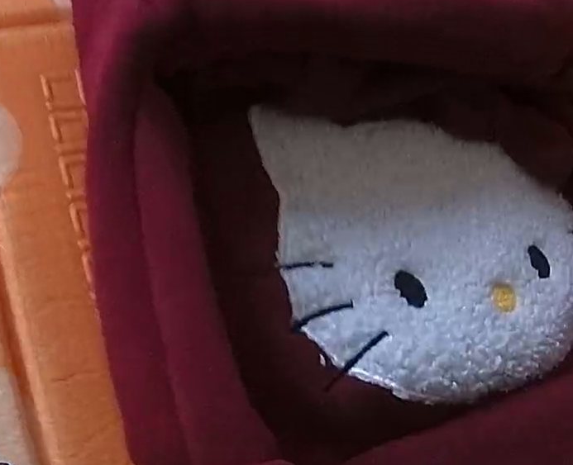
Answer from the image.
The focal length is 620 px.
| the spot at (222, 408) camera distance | 14.4 centimetres |
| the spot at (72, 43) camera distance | 21.1 centimetres |
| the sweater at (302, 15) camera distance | 18.3 centimetres |
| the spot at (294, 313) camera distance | 18.7 centimetres |
